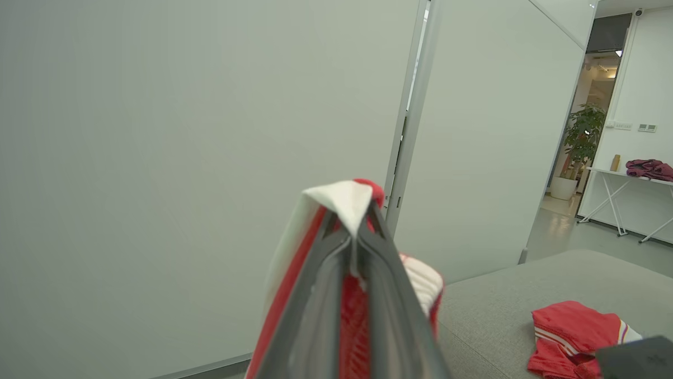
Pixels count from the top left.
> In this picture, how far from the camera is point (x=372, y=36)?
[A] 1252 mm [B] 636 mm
B
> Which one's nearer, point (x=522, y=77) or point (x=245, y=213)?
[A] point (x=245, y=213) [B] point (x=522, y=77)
A
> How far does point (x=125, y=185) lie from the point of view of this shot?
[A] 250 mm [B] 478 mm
B
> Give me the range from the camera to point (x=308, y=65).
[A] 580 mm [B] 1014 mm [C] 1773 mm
A
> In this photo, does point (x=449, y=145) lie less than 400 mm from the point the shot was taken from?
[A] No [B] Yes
A
